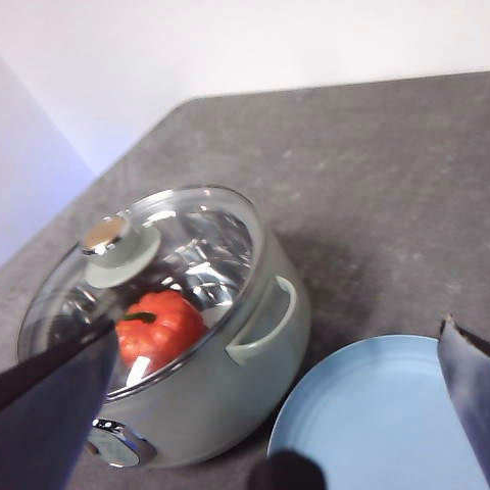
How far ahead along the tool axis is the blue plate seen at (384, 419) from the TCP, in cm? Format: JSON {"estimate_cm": 18.0}
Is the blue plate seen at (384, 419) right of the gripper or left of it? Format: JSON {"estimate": "right"}
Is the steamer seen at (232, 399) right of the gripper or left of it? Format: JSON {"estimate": "left"}
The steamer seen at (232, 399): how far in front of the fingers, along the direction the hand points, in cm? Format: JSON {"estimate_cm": 17.2}
